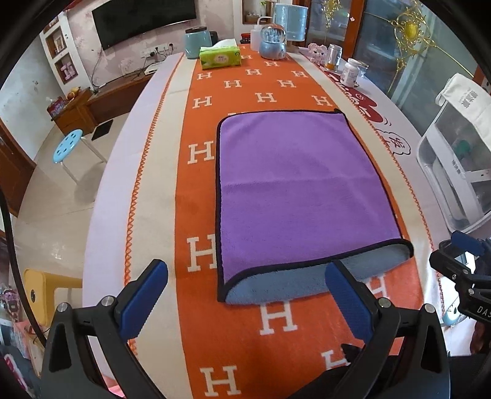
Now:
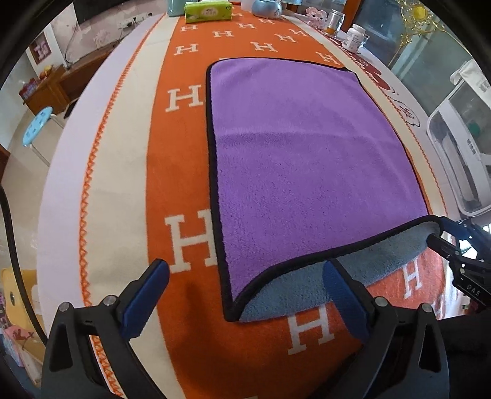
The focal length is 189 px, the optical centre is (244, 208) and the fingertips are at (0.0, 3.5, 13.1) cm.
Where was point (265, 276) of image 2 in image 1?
[241, 274]
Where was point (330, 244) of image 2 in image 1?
[290, 259]
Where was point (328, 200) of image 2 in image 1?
[294, 229]
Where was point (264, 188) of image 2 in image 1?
[249, 221]
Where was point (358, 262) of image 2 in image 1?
[313, 273]
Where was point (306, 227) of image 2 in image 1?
[275, 247]
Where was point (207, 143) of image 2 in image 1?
[215, 190]
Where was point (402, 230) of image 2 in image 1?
[363, 251]
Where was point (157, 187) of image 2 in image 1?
[182, 218]
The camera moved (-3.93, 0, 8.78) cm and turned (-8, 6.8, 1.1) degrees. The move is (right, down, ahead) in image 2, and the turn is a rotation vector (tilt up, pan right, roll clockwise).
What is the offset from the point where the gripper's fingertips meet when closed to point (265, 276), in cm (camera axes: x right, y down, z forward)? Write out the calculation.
In image 1: (241, 274)
Lens distortion: small
With the camera's turn undone = (241, 274) rotated by (8, -6.8, -1.1) degrees = (220, 246)
Shift in x = 220 - 265 = -45 px
Pixels from centre = 220 - 244 = -24 px
Depth = (focal length · move right - pixels from centre · move ahead) / shift = (189 · (-3.93) - (-24) · 8.78) / (-45) = (-742.77 - (-210.72)) / (-45) = -532.05 / (-45) = 11.8 cm
Right of the camera ≈ 1.4 cm
Down from the camera ≈ 4.5 cm
Offset = (right, down, depth) - fingertips = (1.4, 4.5, 11.8) - (0.0, 3.5, 13.1) = (1.4, 1.0, -1.3) cm
Is that point where the fingertips would close? yes
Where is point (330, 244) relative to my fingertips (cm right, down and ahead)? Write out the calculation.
In image 1: (290, 259)
Lens distortion: small
With the camera's turn undone = (290, 259) rotated by (8, -6.8, -1.1) degrees = (267, 230)
Shift in x = 267 - 330 = -63 px
Pixels from centre = 267 - 244 = 23 px
Depth = (focal length · move right - pixels from centre · move ahead) / shift = (189 · (-3.93) - 23 · 8.78) / (-63) = (-742.77 - 201.94) / (-63) = -944.71 / (-63) = 15.0 cm
Right of the camera ≈ 7.4 cm
Down from the camera ≈ 3.1 cm
Offset = (right, down, depth) - fingertips = (7.4, 3.1, 15.0) - (0.0, 3.5, 13.1) = (7.4, -0.4, 1.9) cm
Is that point where the fingertips would close? no
